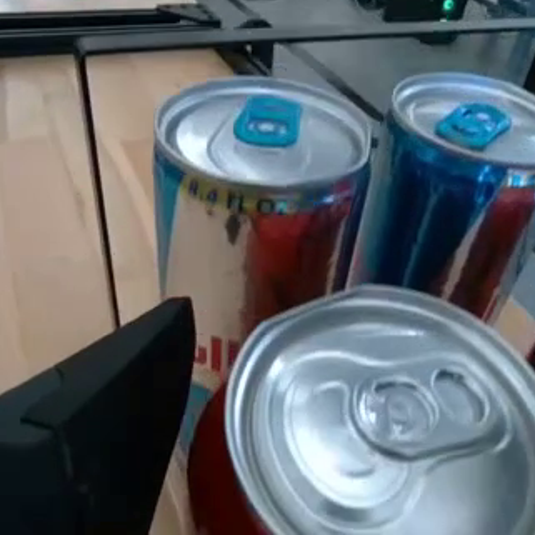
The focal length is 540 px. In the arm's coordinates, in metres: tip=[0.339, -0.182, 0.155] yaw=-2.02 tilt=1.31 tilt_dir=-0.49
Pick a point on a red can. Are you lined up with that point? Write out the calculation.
Red can: at (380, 419)
Where the gripper would land if lowered straight down: (362, 326)
Offset right in the picture ≈ 0.000 m
Offset up in the picture ≈ -0.028 m
Picture right, in the arm's axes = (cos(yaw), sin(yaw)) = (cos(-2.02), sin(-2.02)) = (-0.434, -0.901)
Picture up, in the arm's axes = (-sin(yaw), cos(yaw)) = (0.901, -0.434)
Move = offset right * picture right + offset up * picture up = 0.000 * (-0.434, -0.901) + (-0.028) * (0.901, -0.434) = (-0.025, 0.012) m
Goal = tip + move = (0.339, -0.182) + (-0.025, 0.012) = (0.314, -0.170) m
Distance to move = sqrt((-0.025)^2 + 0.012^2) = 0.028 m
Lined up (within 0.02 m)? 0.028 >= 0.02, so no
